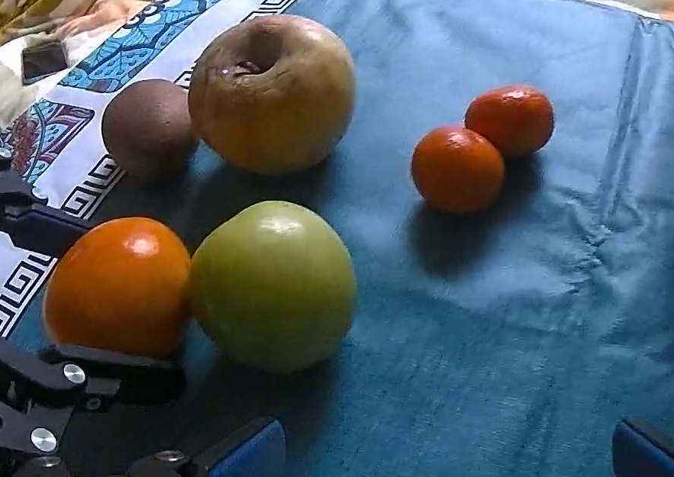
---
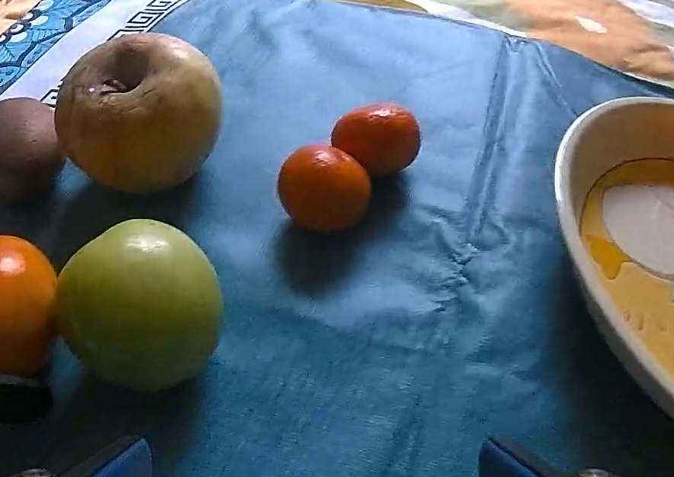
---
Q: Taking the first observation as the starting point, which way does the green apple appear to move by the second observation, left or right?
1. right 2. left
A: 2
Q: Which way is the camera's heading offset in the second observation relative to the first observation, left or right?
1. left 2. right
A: 2
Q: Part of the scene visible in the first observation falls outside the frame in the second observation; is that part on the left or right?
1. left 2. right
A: 1
